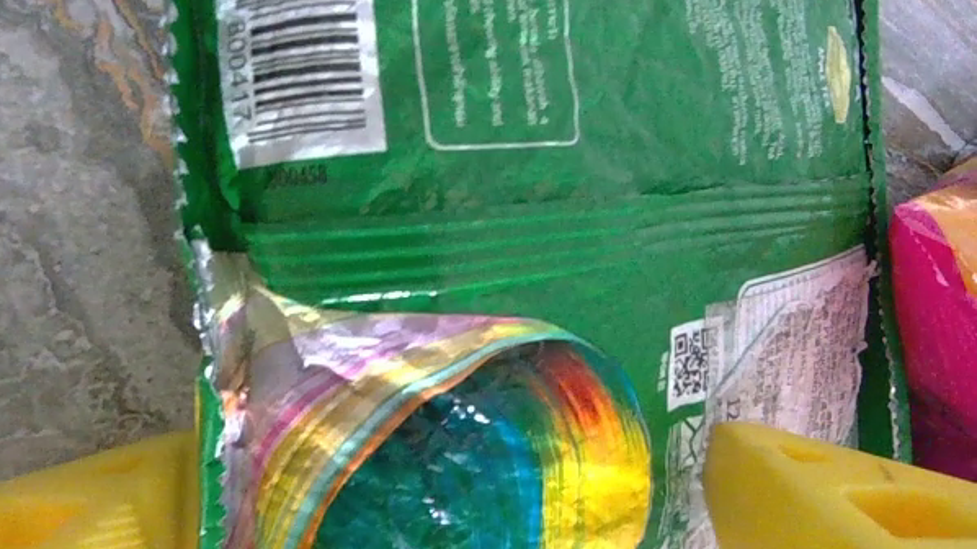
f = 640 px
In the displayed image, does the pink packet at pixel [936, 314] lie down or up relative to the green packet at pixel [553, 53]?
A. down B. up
A. down
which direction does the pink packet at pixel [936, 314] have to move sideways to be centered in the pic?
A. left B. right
A. left
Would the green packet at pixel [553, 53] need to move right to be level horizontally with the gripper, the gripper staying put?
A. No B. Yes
A. No
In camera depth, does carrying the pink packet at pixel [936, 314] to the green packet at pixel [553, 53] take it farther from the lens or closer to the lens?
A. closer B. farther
A. closer
